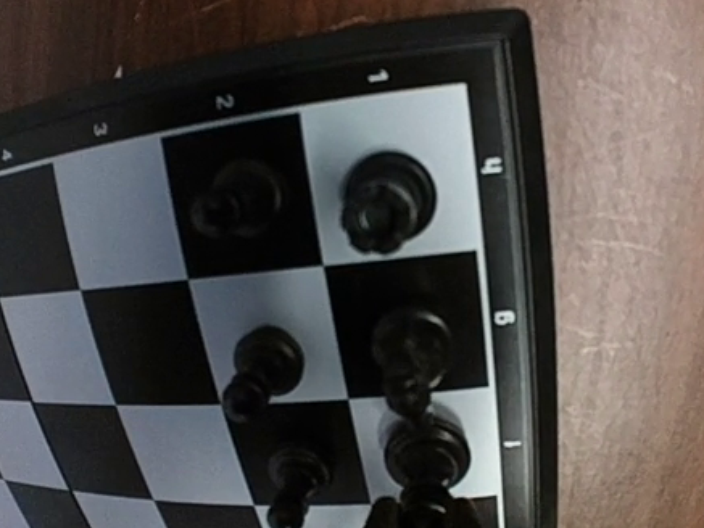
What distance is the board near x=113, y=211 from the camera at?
11.7 cm from the camera.
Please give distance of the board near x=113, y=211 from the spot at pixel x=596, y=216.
roughly 11.1 cm
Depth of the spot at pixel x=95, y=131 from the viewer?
The camera is 11.2 cm from the spot at pixel x=95, y=131.
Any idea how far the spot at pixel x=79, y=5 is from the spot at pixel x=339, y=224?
About 9.3 cm.
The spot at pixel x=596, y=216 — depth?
Close to 11.6 cm.
